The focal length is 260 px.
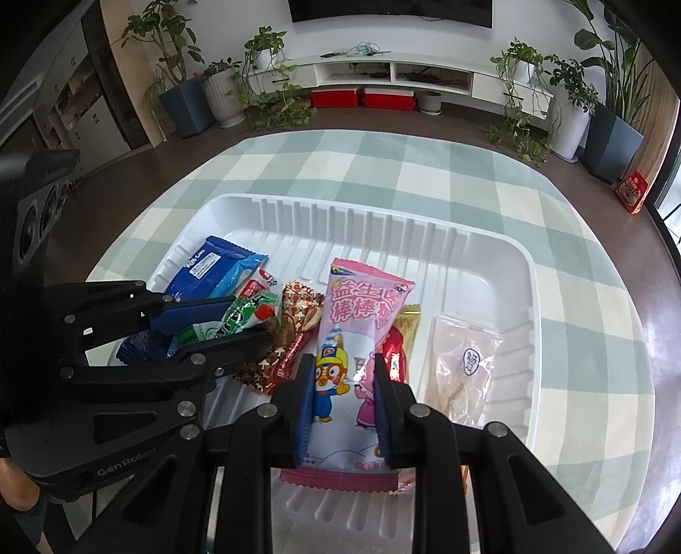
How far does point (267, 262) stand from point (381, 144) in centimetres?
19.8

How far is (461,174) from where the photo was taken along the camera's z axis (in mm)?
235

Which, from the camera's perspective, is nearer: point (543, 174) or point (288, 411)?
point (288, 411)

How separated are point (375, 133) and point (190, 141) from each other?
2.179 m

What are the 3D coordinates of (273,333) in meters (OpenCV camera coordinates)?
(-0.039, 0.022, 0.145)

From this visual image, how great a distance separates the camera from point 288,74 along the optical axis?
1208 mm

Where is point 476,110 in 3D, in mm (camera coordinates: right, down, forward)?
(1004, -1379, 1392)

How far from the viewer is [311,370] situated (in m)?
0.103

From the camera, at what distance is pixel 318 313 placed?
15.6cm

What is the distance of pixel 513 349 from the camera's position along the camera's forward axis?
13.0cm

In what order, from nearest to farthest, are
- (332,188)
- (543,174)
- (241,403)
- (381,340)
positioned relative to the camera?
(381,340) → (241,403) → (332,188) → (543,174)

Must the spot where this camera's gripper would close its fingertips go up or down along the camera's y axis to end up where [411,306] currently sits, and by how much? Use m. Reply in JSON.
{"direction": "up", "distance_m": 0.029}

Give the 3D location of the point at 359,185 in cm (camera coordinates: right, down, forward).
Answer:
(1.6, -10.5, 23.6)

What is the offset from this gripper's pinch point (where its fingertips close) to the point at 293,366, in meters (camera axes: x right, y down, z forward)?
(-0.029, 0.005, 0.015)

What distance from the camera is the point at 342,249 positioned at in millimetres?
198

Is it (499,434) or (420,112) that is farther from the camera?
(420,112)

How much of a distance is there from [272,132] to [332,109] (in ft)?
1.525

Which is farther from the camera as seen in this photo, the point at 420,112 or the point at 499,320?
the point at 420,112

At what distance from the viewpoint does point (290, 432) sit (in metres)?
0.069

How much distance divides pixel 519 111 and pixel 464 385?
1687mm

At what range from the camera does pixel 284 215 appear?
200mm

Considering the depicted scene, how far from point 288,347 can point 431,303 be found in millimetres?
97

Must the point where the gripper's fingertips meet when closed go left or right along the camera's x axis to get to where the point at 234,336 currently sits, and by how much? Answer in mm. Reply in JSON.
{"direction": "left", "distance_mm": 56}

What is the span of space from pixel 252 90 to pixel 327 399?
2.014 m

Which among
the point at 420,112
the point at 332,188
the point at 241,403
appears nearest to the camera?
the point at 241,403

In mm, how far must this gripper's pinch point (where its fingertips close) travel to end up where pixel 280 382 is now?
38

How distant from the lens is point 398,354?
0.435 ft
